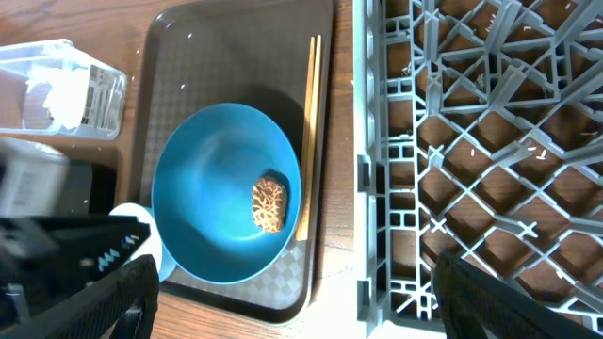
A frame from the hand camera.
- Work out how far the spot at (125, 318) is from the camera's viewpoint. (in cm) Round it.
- I'd say 8 centimeters.
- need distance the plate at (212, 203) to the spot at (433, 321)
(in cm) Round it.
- 28 centimeters or so.
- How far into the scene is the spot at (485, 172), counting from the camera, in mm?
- Depth: 274 millimeters.
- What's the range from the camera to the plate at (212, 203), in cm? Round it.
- Estimated at 40 centimeters.
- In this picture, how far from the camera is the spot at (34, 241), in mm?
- 193 millimeters.
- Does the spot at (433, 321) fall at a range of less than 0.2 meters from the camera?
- No.
